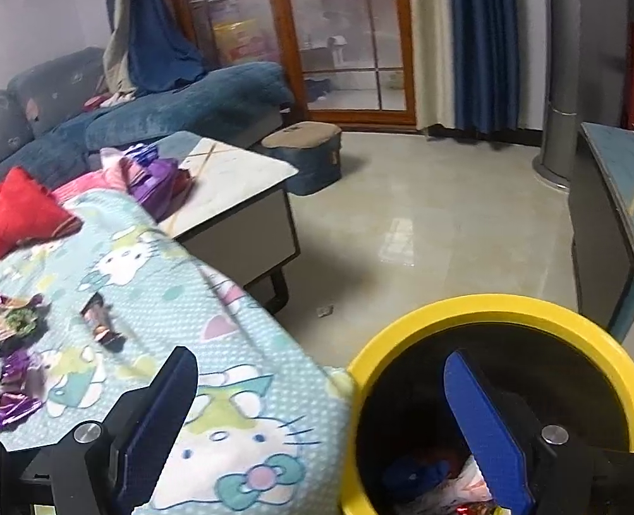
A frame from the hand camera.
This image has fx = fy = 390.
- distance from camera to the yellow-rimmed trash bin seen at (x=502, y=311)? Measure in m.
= 0.333
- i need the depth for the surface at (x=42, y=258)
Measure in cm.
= 44.5
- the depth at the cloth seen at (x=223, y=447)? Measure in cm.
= 20.5
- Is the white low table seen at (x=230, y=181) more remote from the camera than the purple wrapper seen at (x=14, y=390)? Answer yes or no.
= Yes
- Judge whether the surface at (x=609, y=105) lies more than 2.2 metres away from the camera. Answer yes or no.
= No
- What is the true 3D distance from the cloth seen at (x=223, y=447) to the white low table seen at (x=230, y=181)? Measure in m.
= 0.734
